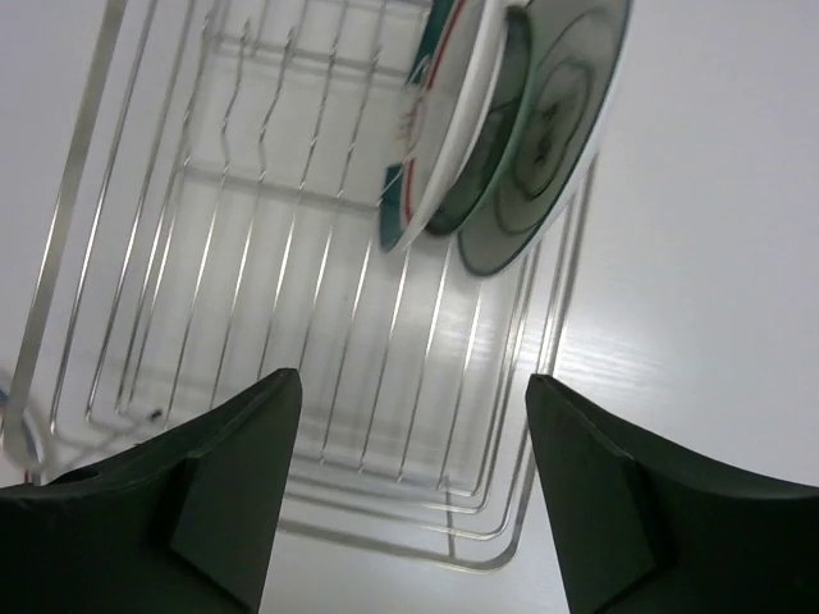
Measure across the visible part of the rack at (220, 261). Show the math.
Real size ≈ 41.6 cm
Opposite edges: (58, 204), (563, 310)
Size in the image = √((563 - 58)² + (310 - 204)²) = 516 px
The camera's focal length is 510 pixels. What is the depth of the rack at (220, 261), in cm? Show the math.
Distance = focal length · real size / size in the image = 510 · 41.6 / 516 = 41.1 cm
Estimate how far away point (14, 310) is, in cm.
40.1
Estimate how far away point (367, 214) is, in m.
0.403
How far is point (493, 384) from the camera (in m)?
0.394
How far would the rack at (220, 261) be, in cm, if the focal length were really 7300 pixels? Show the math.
Distance = focal length · real size / size in the image = 7300 · 41.6 / 516 = 588.5 cm
